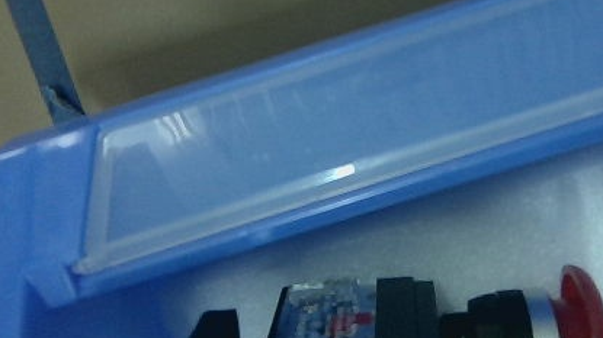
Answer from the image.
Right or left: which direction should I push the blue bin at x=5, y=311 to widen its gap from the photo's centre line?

Left

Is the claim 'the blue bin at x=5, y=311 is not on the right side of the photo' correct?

Yes

